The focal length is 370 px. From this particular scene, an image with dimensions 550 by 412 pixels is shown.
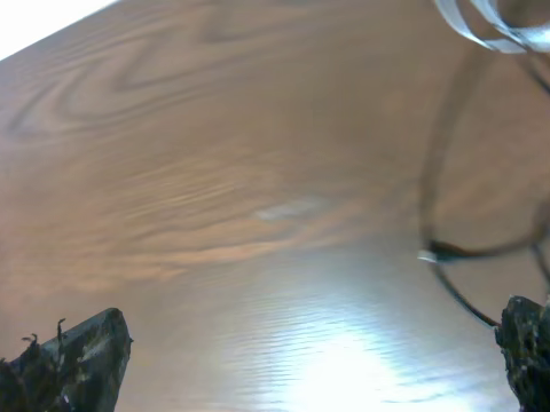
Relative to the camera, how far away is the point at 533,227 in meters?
0.31

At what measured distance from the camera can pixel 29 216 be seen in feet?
1.80

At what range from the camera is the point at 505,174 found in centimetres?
31.4

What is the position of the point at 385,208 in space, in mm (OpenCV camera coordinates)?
(108, 3, 356)

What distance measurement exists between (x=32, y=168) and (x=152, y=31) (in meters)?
0.26

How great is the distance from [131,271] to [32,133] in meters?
0.25

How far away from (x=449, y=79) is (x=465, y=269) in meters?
0.18

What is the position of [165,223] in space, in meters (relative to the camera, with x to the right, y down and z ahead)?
(-0.130, 0.021, 0.458)

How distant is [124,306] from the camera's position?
0.49 meters

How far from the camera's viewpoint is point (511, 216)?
31.3 cm

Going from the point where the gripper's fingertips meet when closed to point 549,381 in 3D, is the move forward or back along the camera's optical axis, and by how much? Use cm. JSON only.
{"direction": "back", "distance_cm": 2.8}

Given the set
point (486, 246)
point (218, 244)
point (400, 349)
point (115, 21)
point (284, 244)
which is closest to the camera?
point (486, 246)

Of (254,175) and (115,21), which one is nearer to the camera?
(254,175)

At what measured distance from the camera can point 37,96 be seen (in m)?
0.54

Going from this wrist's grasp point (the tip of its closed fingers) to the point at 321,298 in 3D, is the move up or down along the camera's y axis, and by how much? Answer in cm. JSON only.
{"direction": "down", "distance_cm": 6.1}

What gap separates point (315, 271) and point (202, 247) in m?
0.14

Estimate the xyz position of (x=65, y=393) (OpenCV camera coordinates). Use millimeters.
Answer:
(-41, 37, 77)

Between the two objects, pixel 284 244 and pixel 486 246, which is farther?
pixel 284 244

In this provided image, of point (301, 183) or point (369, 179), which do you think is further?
point (301, 183)

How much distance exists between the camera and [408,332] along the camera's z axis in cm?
35.0

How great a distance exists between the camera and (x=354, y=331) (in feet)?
1.22

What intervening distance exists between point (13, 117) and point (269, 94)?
400 mm

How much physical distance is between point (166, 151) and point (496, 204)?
36.1 cm

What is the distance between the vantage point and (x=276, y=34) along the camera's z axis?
0.40 meters

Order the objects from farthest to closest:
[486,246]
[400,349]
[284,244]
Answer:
[284,244], [400,349], [486,246]

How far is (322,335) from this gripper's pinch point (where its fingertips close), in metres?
0.31

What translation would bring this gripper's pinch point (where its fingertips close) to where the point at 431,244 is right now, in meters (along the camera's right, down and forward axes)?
(0.141, 0.002, 0.245)
